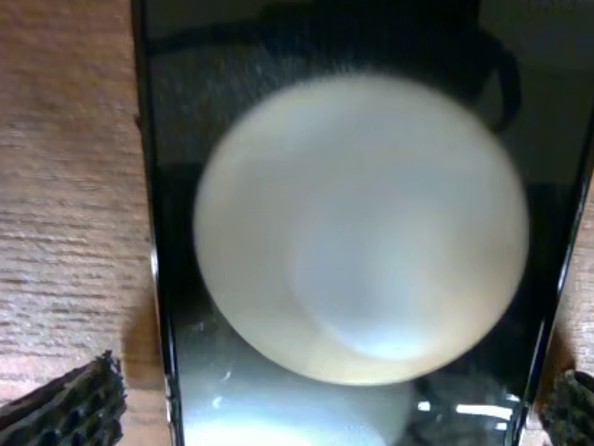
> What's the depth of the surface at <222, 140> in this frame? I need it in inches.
3.2 in
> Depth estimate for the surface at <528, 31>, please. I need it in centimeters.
6.9 cm
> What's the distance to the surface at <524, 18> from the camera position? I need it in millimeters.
69 mm
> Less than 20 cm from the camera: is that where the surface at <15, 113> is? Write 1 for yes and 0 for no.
1
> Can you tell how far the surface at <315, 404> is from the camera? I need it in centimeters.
9.9 cm
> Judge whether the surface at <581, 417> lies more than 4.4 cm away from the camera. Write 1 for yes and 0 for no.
1
